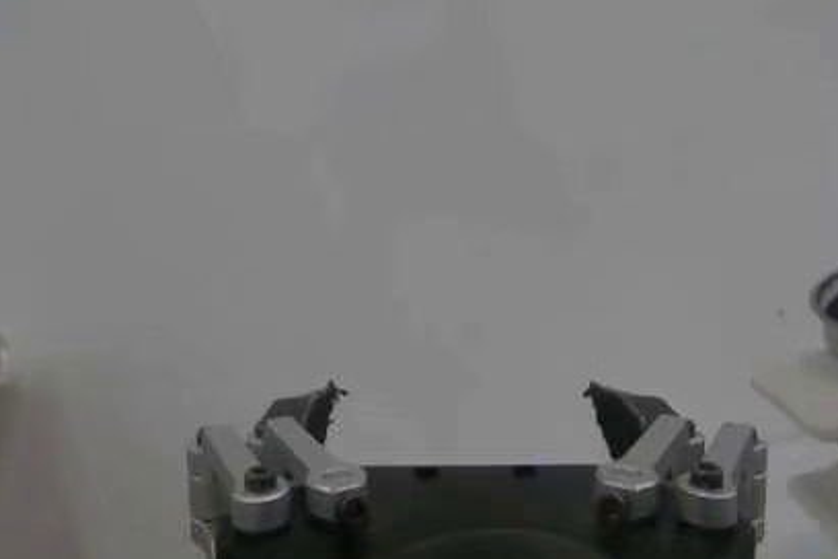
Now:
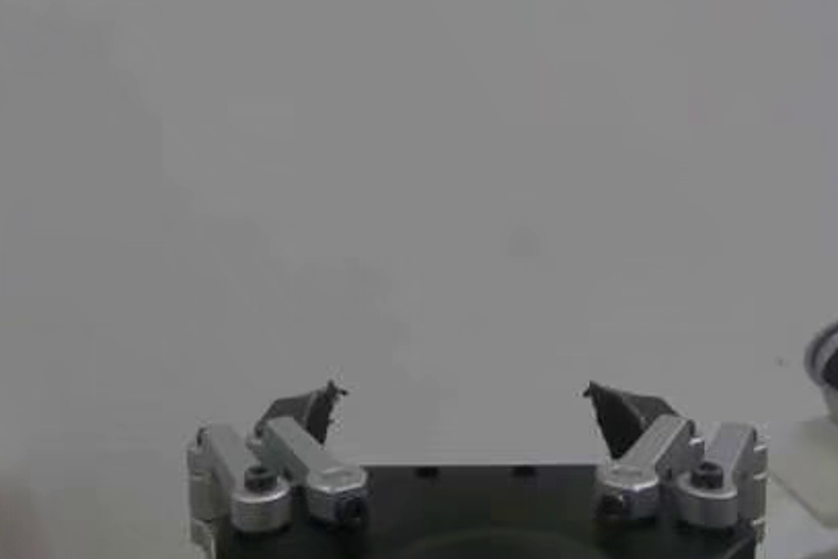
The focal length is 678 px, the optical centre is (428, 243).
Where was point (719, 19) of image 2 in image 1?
out of view
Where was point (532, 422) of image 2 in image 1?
[538, 354]
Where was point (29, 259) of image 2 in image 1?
[62, 164]
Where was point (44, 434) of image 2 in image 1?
[70, 333]
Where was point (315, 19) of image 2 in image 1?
out of view
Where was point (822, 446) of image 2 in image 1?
[820, 374]
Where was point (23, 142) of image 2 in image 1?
[59, 48]
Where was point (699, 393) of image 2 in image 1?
[700, 338]
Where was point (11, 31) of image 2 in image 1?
out of view
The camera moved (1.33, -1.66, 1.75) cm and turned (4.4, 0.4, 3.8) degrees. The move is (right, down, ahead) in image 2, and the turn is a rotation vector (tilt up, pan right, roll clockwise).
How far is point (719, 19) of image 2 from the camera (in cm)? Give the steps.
Same point in image 1: out of view, so can't triangulate
Depth by eye ~ 65.0 cm
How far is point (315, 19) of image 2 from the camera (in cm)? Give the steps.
Same point in image 1: out of view, so can't triangulate
Depth by eye ~ 63.1 cm
